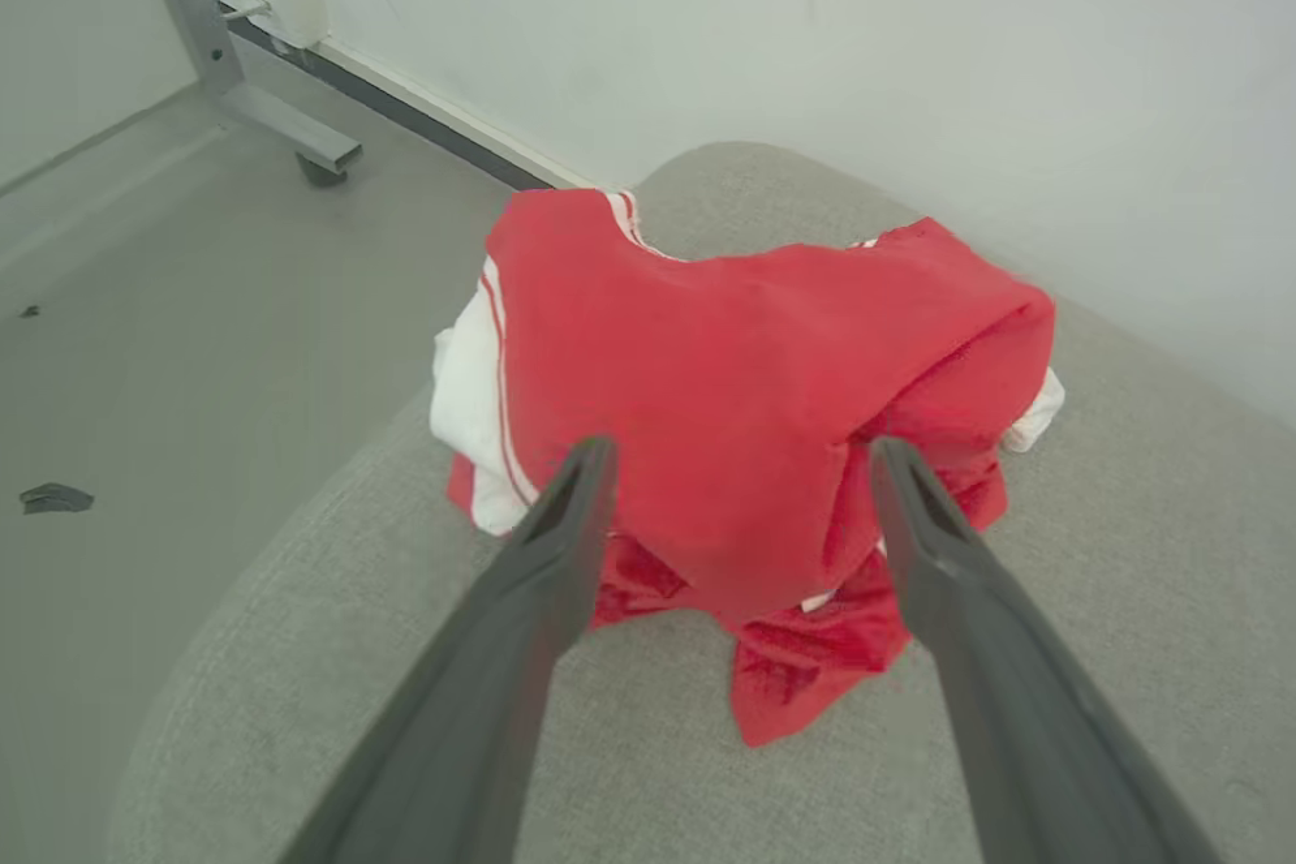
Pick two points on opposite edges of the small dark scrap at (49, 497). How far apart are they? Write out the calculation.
Actual size ≈ 5.9 cm
Endpoints: (20, 499), (92, 496)
Size in the image = √((92 - 20)² + (499 - 496)²) = 72 px
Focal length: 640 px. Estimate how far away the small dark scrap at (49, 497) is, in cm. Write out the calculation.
Depth = focal length · actual size / size in the image = 640 · 5.9 / 72 = 52.4 cm
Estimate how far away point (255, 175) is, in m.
0.746
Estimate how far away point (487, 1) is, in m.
0.634
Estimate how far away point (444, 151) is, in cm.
83.9
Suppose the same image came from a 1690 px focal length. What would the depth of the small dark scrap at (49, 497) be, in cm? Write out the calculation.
Depth = focal length · actual size / size in the image = 1690 · 5.9 / 72 = 138.5 cm
